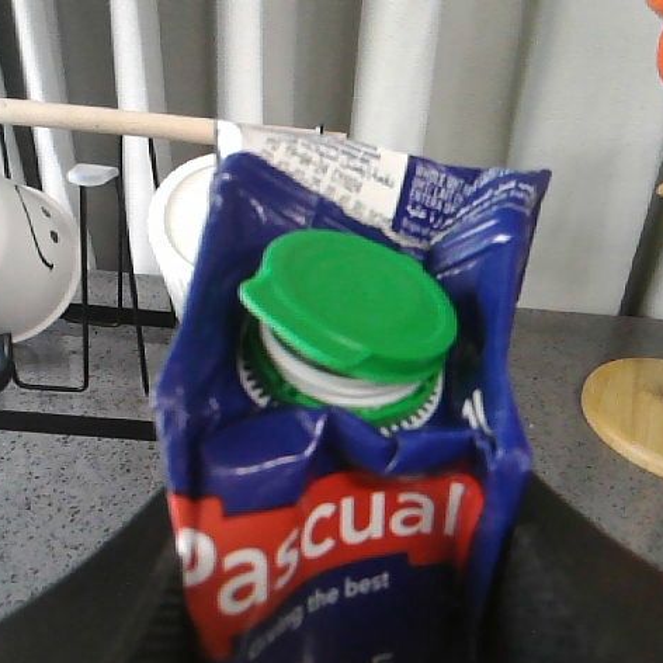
Can the hand, opened 6 cm, get around the round green cap at <351, 302>? Yes or no? yes
